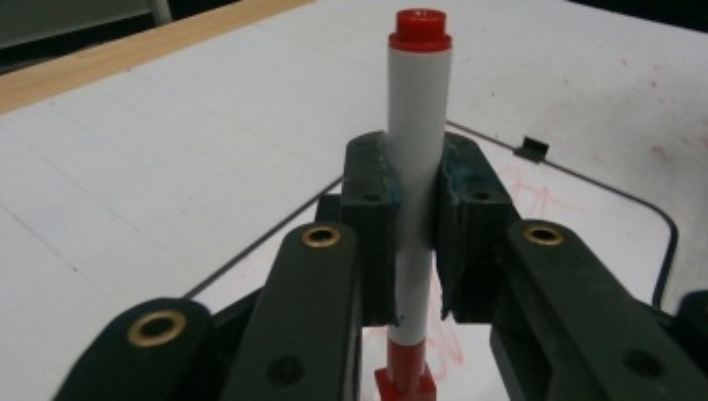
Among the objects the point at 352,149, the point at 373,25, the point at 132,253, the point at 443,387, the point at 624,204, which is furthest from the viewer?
the point at 373,25

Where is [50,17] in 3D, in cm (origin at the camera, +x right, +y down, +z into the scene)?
(-91.8, -55.6, 141.2)

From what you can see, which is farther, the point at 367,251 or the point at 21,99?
the point at 21,99

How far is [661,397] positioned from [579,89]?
339 millimetres

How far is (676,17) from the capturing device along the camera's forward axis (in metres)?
0.49

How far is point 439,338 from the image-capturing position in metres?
0.17

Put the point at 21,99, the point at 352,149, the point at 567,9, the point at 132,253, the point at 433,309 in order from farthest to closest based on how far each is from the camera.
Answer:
1. the point at 567,9
2. the point at 21,99
3. the point at 132,253
4. the point at 433,309
5. the point at 352,149

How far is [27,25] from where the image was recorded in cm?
137.7

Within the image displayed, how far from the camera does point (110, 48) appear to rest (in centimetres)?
40.4

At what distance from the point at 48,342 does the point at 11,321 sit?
2.0cm

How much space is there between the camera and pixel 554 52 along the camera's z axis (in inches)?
15.08

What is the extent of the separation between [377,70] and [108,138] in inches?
7.54

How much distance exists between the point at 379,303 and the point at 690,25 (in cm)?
59.8

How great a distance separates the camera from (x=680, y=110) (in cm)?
31.3

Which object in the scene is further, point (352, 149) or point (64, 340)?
point (64, 340)

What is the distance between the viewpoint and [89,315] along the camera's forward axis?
0.18 m

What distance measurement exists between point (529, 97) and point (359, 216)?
28.4 centimetres

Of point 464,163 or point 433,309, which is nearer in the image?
point 464,163

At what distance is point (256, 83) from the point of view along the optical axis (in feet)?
1.08

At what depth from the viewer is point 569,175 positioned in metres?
0.25

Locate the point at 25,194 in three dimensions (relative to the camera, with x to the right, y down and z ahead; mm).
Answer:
(-166, -3, 237)

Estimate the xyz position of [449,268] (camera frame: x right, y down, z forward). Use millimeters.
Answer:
(19, 14, 89)

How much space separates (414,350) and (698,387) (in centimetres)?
7.7
